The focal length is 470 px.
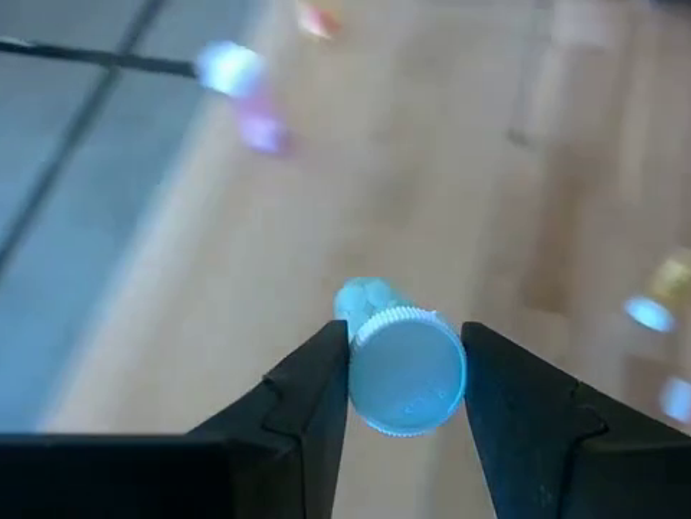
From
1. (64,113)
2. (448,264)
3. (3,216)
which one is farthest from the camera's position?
(64,113)

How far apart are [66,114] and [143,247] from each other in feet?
6.021

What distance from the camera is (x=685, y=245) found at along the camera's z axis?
1.167ft

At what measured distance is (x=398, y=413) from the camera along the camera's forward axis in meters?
0.093

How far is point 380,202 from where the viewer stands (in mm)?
256

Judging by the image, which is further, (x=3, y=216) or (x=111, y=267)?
(x=3, y=216)

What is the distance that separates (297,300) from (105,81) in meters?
1.934

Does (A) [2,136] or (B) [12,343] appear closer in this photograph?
(B) [12,343]

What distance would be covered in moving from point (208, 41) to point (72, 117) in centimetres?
57.5

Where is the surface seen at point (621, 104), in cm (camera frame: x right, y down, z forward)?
(25.6, -14.3, 41.7)

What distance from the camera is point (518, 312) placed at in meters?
0.363

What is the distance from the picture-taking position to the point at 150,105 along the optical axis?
5.641 ft

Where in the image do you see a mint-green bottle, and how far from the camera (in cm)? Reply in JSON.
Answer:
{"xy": [396, 365], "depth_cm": 9.2}

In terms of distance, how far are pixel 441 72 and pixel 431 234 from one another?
107 mm

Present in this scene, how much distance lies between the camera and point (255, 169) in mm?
282

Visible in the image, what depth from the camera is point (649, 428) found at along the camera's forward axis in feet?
0.191

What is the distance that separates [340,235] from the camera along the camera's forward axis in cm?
25.3

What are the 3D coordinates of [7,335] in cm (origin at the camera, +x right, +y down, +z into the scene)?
(-101.4, 22.8, 144.4)
